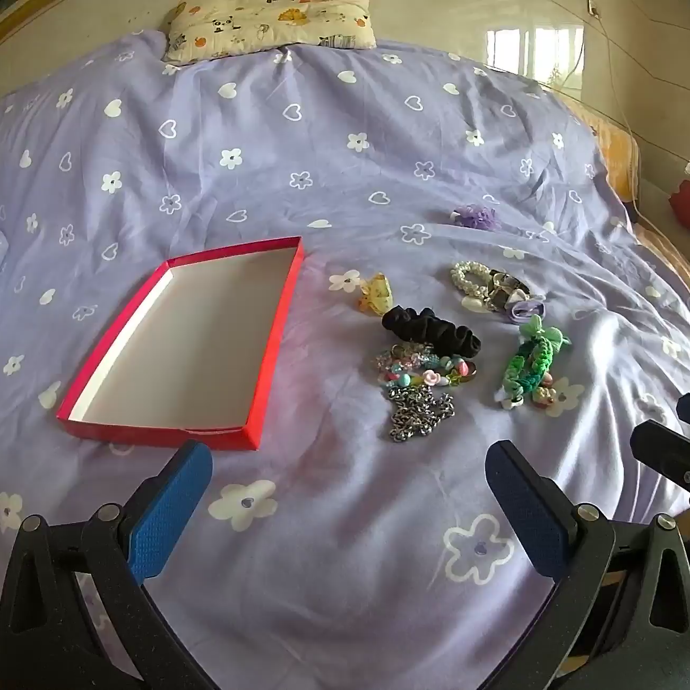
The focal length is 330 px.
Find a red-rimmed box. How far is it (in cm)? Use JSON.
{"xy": [182, 365], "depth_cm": 28.7}
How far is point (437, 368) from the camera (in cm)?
26.6
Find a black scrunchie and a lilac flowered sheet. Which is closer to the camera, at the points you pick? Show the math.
Black scrunchie: pixel (450, 338), depth ≈ 26.2 cm
Lilac flowered sheet: pixel (336, 557), depth ≈ 14.3 cm
Compare the depths: 14.3 < 26.2
Closer to the camera: lilac flowered sheet
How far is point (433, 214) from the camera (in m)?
0.512
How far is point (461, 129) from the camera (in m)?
0.536
